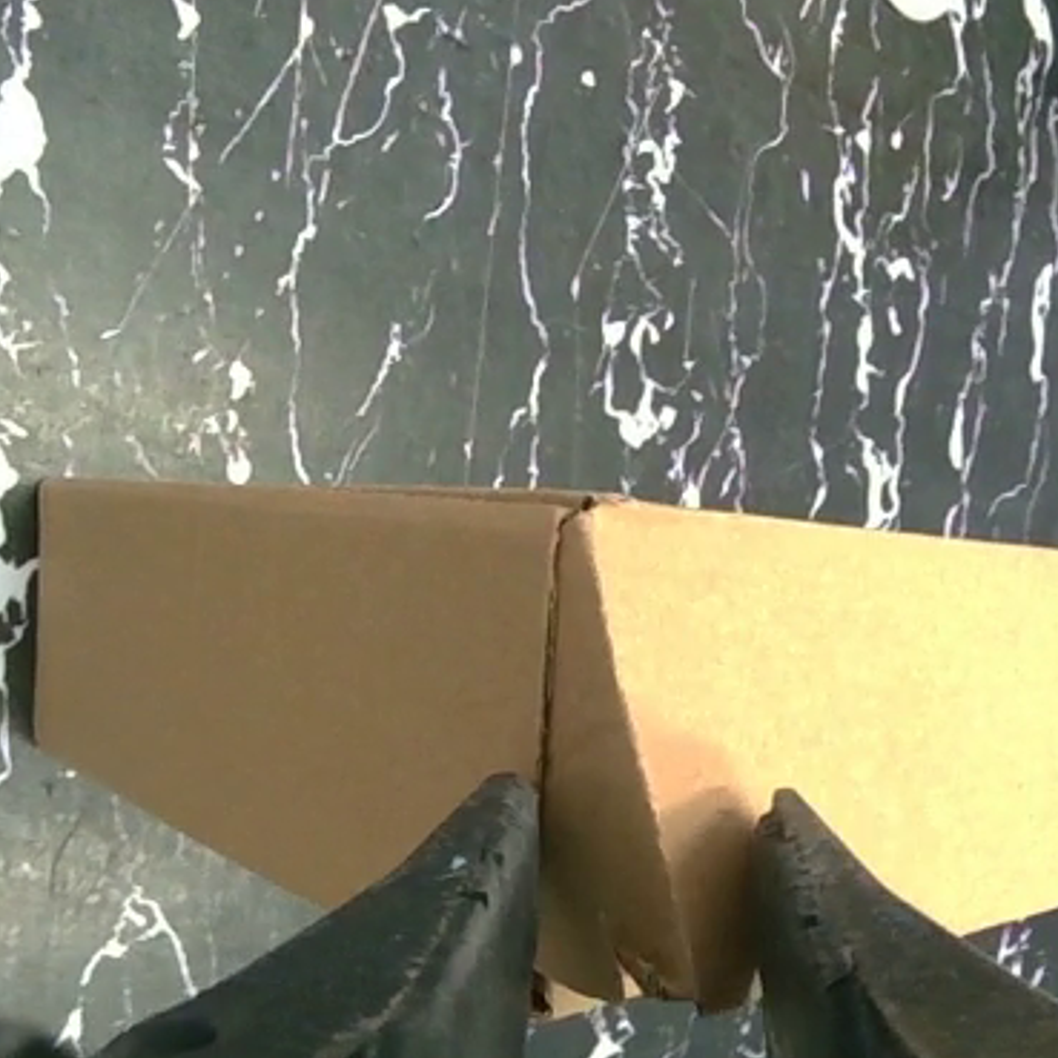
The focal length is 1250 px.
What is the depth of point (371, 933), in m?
0.10
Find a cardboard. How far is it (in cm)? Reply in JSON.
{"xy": [1050, 715], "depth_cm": 20.6}
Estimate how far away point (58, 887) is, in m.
0.28
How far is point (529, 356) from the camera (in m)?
0.36
